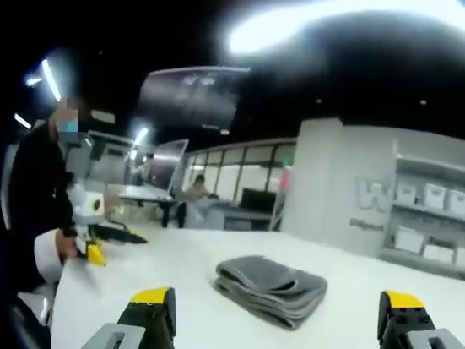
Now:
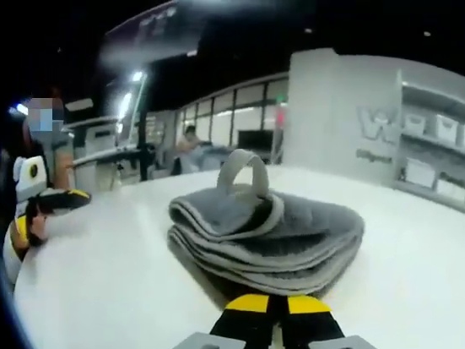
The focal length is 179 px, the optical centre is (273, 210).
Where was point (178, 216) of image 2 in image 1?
[228, 273]
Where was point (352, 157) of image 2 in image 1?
[346, 225]
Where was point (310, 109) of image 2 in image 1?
[312, 177]
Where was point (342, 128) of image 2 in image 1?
[339, 197]
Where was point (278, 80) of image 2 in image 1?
[287, 144]
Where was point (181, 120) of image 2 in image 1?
[191, 164]
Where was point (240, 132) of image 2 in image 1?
[244, 189]
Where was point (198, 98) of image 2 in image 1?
[210, 147]
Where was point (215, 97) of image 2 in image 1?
[226, 150]
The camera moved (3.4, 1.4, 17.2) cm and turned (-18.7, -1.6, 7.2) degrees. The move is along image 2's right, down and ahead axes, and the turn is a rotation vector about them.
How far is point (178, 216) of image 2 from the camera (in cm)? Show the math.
Same point in image 1: (228, 273)
Lens distortion: too large to triangulate
Depth ≈ 17.4 cm
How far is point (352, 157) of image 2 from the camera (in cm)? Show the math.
Same point in image 1: (346, 225)
Lens distortion: too large to triangulate
Depth ≈ 236.1 cm
